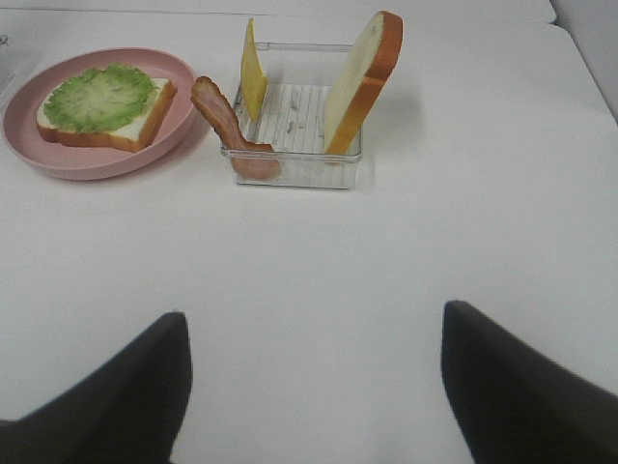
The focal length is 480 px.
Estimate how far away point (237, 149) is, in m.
0.45
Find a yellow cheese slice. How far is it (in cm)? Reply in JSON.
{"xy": [254, 81], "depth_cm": 53.9}
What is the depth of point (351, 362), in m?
0.37
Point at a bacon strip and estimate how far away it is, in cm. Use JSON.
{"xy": [209, 101], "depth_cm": 43.5}
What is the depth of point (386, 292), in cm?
40.4
